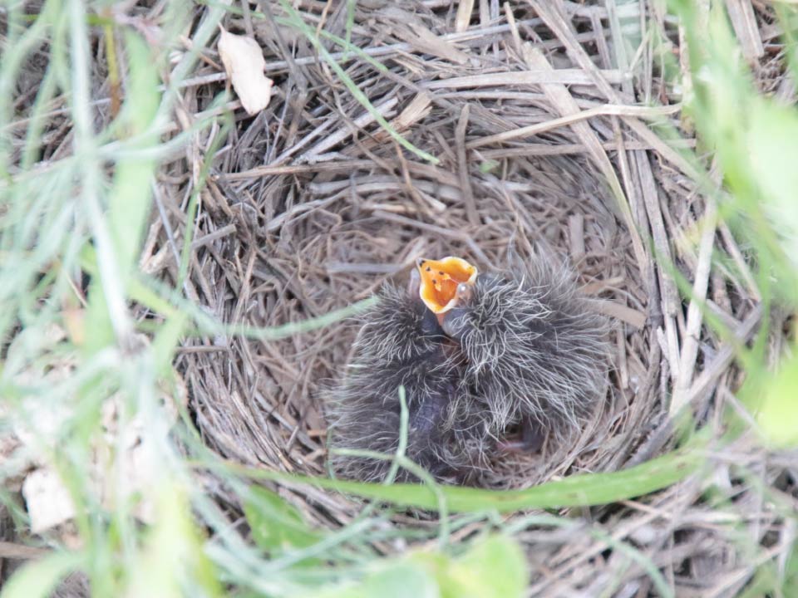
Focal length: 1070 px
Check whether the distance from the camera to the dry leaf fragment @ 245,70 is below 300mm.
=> yes
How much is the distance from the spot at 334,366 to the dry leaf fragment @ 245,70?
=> 63mm
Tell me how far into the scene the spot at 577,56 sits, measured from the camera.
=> 191mm
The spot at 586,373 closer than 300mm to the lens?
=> yes
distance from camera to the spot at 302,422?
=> 204mm
